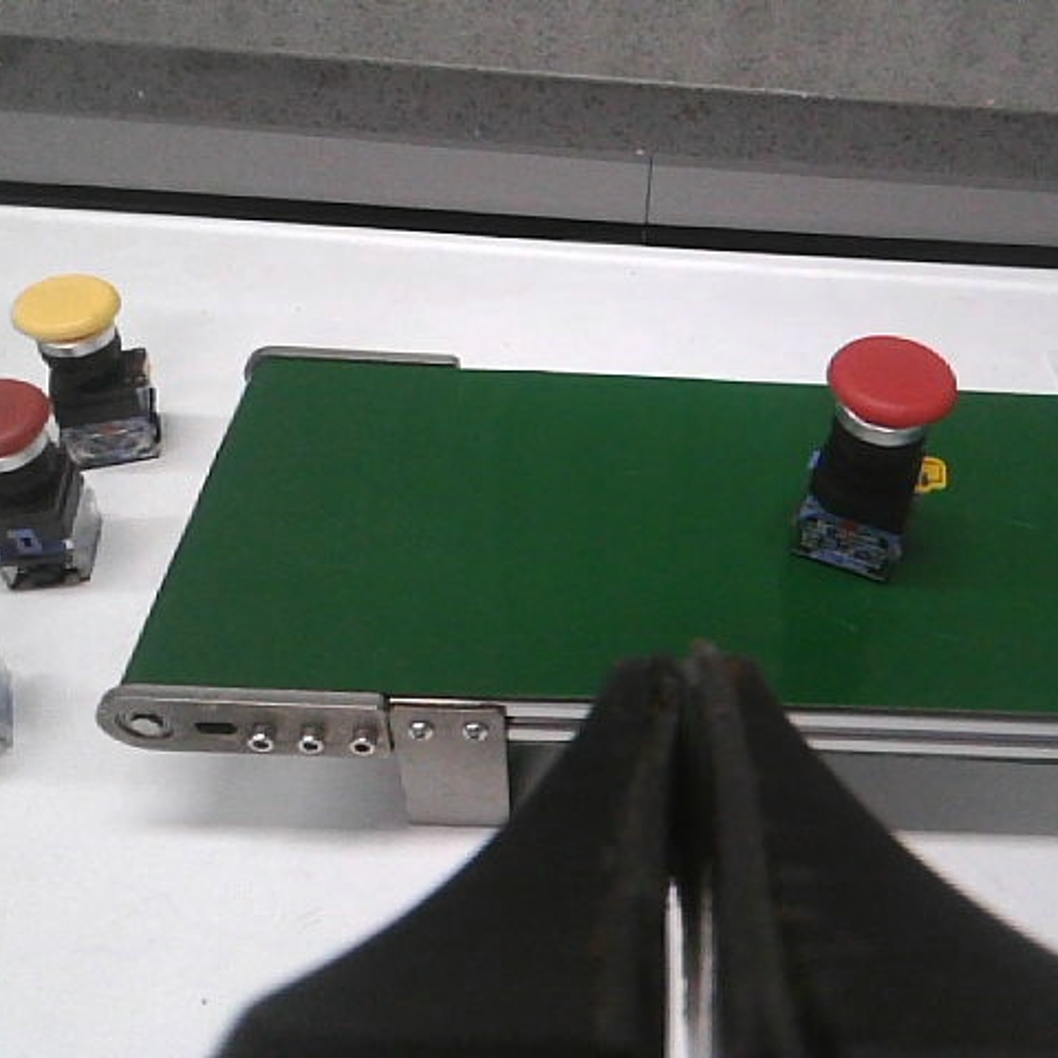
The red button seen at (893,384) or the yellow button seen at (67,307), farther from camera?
The yellow button
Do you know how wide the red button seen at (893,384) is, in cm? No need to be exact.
4 centimeters
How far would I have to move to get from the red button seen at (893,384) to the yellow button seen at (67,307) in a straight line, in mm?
312 millimeters
